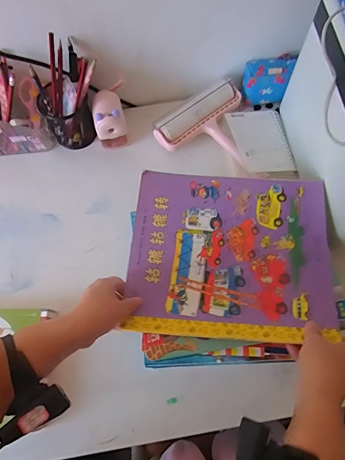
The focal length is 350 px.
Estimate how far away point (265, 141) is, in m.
0.67
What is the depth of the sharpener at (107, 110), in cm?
65.7
